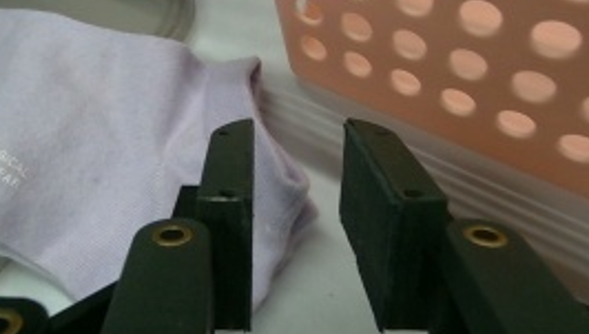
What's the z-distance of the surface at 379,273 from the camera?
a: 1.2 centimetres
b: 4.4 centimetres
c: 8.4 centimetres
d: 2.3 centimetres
c: 8.4 centimetres
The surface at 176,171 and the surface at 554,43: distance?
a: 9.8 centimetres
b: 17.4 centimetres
a: 9.8 centimetres
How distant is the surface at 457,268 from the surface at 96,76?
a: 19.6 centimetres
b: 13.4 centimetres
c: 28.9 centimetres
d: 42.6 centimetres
b: 13.4 centimetres
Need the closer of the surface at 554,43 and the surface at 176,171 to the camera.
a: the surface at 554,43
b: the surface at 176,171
a: the surface at 554,43
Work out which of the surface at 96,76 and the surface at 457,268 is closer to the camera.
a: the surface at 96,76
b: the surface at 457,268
b: the surface at 457,268
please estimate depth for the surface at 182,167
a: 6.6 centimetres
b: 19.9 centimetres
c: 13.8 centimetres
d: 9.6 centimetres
c: 13.8 centimetres
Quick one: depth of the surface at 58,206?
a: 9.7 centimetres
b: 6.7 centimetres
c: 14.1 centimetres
c: 14.1 centimetres
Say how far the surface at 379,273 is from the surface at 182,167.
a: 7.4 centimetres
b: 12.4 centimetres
a: 7.4 centimetres
